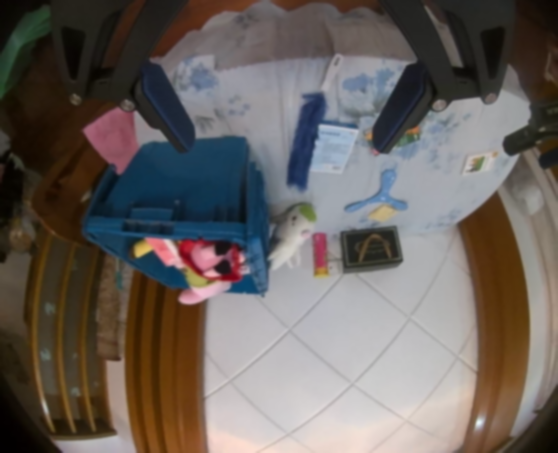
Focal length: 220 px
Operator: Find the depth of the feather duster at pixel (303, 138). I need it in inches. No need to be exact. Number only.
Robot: 20
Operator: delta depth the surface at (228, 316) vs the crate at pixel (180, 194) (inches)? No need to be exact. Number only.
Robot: 24
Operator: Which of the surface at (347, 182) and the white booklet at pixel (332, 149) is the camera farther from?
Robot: surface at (347, 182)
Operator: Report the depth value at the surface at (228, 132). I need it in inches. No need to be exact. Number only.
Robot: 20
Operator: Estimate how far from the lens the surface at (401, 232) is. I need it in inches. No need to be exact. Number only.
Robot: 40
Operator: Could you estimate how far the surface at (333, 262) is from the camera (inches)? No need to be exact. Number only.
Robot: 42
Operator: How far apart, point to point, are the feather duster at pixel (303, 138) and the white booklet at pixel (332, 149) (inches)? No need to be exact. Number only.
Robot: 3
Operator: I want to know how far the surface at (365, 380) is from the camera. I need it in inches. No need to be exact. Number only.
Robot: 29
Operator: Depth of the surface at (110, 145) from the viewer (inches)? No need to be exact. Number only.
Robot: 31
